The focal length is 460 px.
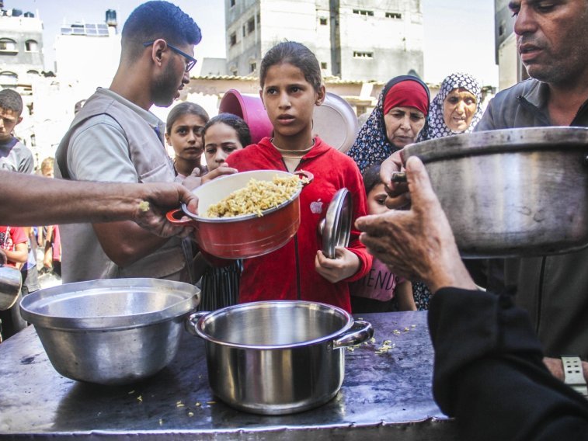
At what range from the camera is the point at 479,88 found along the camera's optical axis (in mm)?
4085

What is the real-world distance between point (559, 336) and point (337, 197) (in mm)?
853

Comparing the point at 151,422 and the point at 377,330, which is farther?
the point at 377,330

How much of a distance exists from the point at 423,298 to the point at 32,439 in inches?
101

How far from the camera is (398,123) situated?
3.25 metres

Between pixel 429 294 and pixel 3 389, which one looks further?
pixel 429 294

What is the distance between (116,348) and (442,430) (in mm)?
898

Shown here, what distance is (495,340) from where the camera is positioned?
88cm

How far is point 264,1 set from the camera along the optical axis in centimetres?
2663

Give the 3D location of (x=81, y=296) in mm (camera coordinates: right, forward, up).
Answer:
(-736, 1597, -263)

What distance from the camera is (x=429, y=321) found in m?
0.99

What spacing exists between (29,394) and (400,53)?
3201cm

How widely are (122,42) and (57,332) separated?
1563 millimetres

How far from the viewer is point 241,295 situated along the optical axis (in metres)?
2.34

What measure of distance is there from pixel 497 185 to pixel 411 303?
2.17 m

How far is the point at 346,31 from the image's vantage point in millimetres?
28607

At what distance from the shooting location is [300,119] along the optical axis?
2.44 m

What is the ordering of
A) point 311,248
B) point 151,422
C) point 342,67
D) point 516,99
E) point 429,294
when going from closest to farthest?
point 151,422 < point 516,99 < point 311,248 < point 429,294 < point 342,67

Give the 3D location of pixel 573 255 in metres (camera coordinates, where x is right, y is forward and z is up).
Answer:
(0.84, 1.38, -0.11)

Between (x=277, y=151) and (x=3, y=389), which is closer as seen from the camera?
(x=3, y=389)

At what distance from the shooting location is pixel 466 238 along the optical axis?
99 cm

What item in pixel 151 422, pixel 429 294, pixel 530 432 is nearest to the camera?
pixel 530 432

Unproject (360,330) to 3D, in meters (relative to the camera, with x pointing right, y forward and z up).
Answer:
(0.18, 1.27, -0.30)
